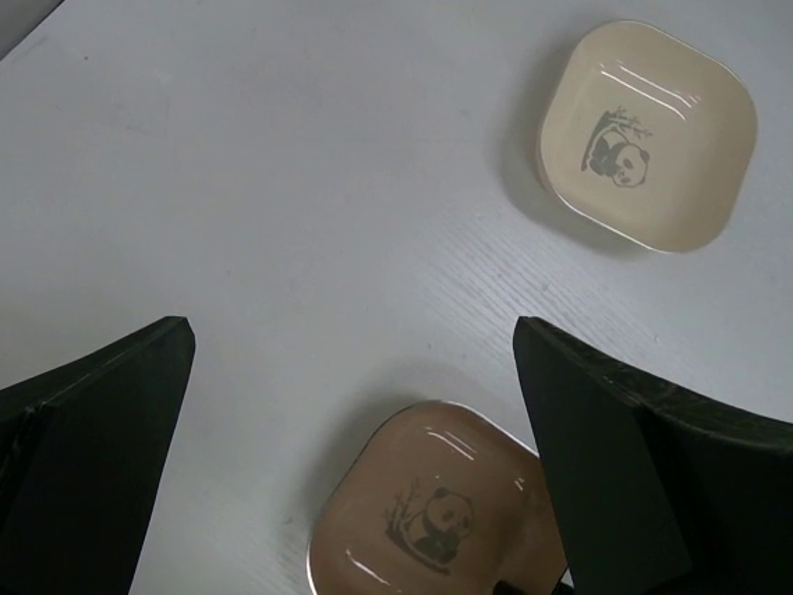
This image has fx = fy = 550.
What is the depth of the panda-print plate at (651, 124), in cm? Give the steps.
Actual size: about 14.1 cm
Opposite edges: (557, 92), (741, 181)
Size in the image = sqrt((741 - 557)^2 + (181 - 92)^2) = 204 px
Distance = focal length * actual size / size in the image = 550 * 14.1 / 204 = 38.0 cm
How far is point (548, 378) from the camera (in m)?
0.124
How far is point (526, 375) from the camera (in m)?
0.142
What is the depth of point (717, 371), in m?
0.381
